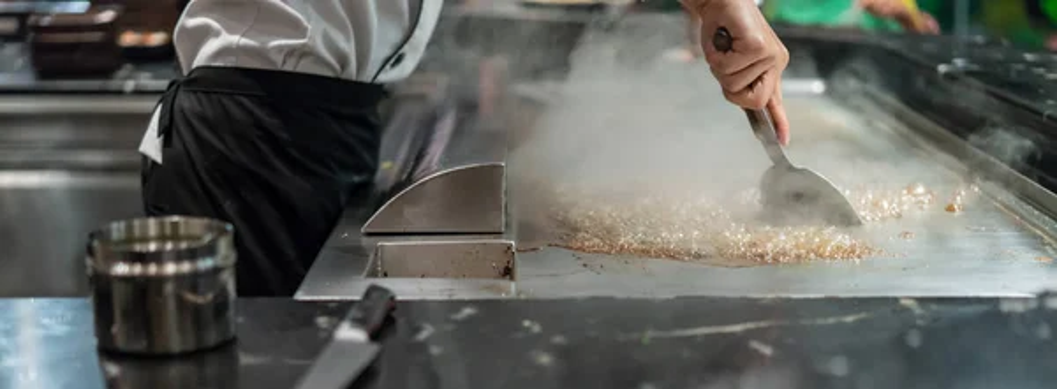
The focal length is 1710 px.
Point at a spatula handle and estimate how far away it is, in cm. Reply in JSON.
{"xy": [754, 115], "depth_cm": 209.7}
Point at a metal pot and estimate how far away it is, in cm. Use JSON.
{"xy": [162, 284], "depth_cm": 149.6}
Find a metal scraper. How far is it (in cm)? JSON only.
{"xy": [790, 178], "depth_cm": 208.2}
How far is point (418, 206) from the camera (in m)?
1.97
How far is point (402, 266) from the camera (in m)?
1.93
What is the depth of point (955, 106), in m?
2.46
